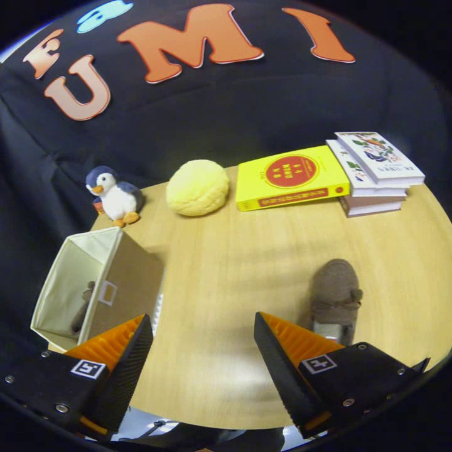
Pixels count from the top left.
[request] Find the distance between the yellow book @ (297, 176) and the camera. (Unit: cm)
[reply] 41.7 centimetres
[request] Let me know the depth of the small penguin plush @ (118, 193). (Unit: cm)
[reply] 57.1 centimetres
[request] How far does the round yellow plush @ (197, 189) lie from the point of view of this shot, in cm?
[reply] 45.3 centimetres
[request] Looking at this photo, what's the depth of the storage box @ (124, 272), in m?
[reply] 0.331 metres
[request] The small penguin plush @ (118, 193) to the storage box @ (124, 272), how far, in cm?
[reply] 34.2 centimetres
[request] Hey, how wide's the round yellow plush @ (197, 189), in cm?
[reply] 14.9 centimetres
